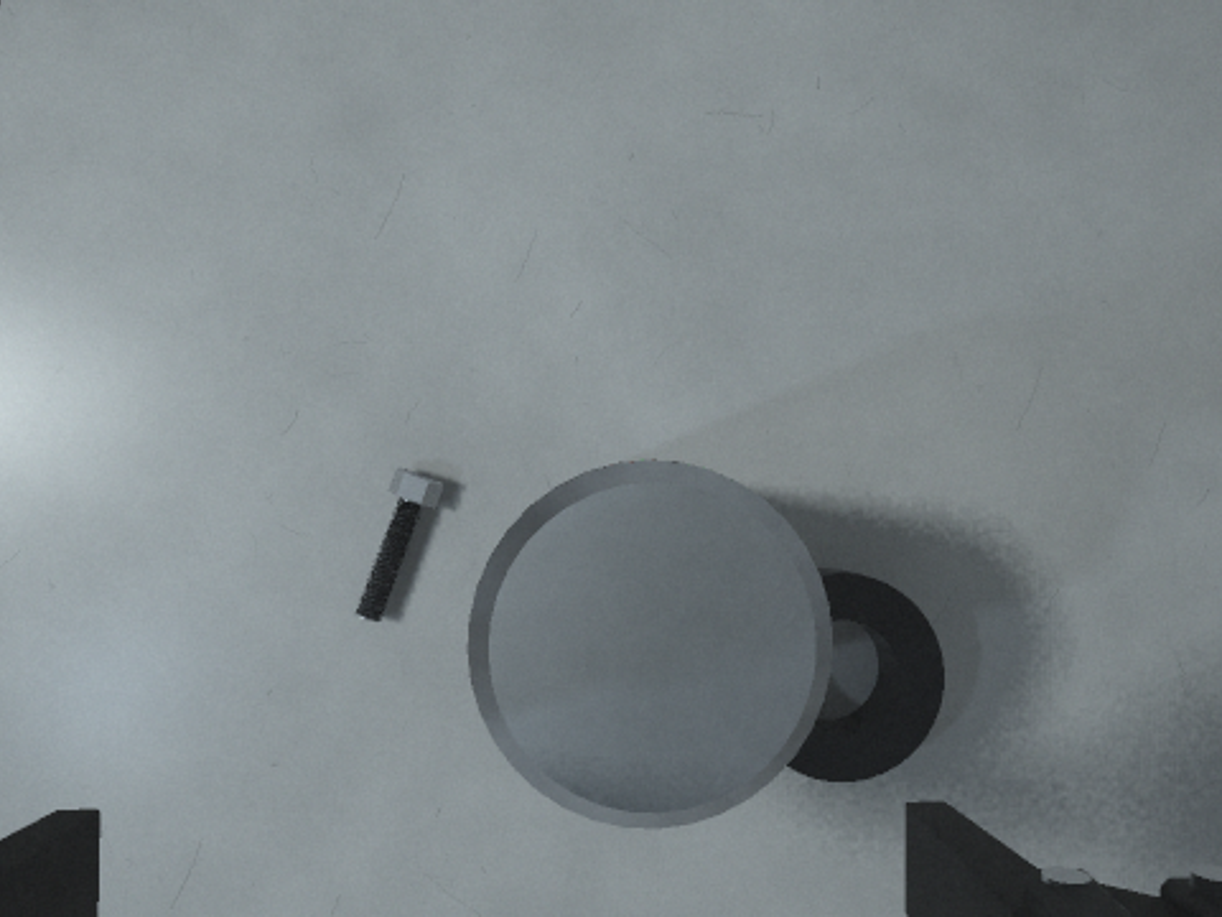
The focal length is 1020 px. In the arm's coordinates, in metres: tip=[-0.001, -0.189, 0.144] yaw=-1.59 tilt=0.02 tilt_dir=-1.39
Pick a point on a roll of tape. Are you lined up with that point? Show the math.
Roll of tape: pixel (892, 694)
Where the gripper would land: (525, 763)
Gap right in the image ≈ 0.098 m
Gap up in the image ≈ -0.009 m (measured parallel to the ground, though from here the point appears above the landing spot)
Image right, in the arm's axes = (cos(yaw), sin(yaw)) = (cos(-1.59), sin(-1.59)) = (-0.019, -1.000)
Image up, in the arm's axes = (-sin(yaw), cos(yaw)) = (1.000, -0.019)
Move = gap right · image right + gap up · image up = 0.098 · (-0.019, -1.000) + (-0.009) · (1.000, -0.019) = (-0.011, -0.098) m
New position = tip + move = (-0.001, -0.189) + (-0.011, -0.098) = (-0.012, -0.287) m
Length of the move = √((-0.011)² + (-0.098)²) = 0.099 m
Lined up (within 0.02 m)? 0.099 ≥ 0.02, so no
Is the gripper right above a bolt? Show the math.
Bolt: pixel (398, 538)
Where the gripper would land: (525, 763)
Gap right in the image ≈ -0.042 m
Gap up in the image ≈ 0.034 m
Image right, in the arm's axes = (cos(yaw), sin(yaw)) = (cos(-1.59), sin(-1.59)) = (-0.019, -1.000)
Image up, in the arm's axes = (-sin(yaw), cos(yaw)) = (1.000, -0.019)
Move = gap right · image right + gap up · image up = -0.042 · (-0.019, -1.000) + 0.034 · (1.000, -0.019) = (0.035, 0.041) m
New position = tip + move = (-0.001, -0.189) + (0.035, 0.041) = (0.034, -0.148) m
Length of the move = √(0.035² + 0.041²) = 0.054 m
Lined up (within 0.02 m)? 0.054 ≥ 0.02, so no
